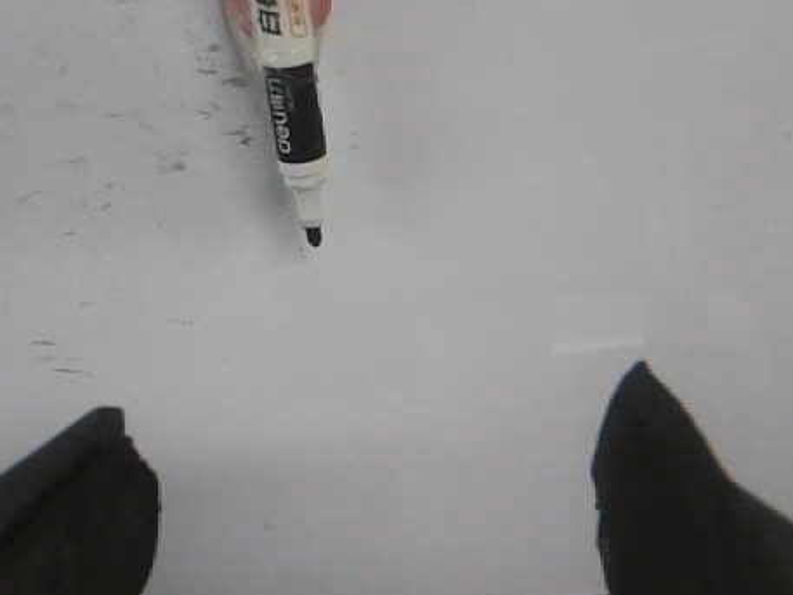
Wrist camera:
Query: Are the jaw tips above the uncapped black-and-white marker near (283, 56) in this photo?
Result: no
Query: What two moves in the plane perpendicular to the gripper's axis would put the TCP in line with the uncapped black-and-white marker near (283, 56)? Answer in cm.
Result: 2.2 cm left, 4.8 cm up
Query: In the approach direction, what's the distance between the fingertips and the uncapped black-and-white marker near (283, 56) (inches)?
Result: ~5.3 in
